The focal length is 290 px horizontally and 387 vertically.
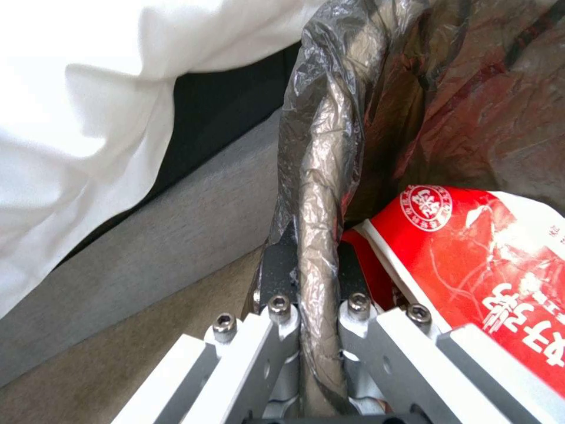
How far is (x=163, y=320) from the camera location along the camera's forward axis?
0.538 m

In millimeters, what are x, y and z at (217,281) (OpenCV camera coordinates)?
(-125, 98, 560)

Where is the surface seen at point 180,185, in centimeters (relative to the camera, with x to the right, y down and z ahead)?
(-14.7, -3.1, 41.9)

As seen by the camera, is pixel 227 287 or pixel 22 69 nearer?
pixel 22 69

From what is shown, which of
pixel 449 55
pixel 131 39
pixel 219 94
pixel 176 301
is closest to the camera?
pixel 449 55

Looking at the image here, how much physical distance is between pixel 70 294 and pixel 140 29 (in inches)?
14.74

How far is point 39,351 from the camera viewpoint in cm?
48.5

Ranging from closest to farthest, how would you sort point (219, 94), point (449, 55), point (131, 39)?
point (449, 55)
point (131, 39)
point (219, 94)

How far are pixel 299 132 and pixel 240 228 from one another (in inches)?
16.06

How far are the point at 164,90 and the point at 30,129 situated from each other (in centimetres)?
9.4

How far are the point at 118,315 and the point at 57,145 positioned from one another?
388 millimetres

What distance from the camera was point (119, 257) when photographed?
17.28 inches

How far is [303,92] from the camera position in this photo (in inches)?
5.06

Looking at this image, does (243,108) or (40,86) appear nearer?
(40,86)

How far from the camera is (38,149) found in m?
0.193

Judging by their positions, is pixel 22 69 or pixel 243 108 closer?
pixel 22 69

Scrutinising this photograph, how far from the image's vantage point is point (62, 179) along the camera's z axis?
0.695 ft

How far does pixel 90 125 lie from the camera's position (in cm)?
21.0

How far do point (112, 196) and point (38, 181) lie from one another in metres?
0.058

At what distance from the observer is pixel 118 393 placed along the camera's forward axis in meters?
0.494

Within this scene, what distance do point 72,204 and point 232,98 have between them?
21.6cm

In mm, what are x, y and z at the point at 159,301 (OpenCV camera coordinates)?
(-232, 125, 547)

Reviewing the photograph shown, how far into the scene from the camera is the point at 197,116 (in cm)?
36.7
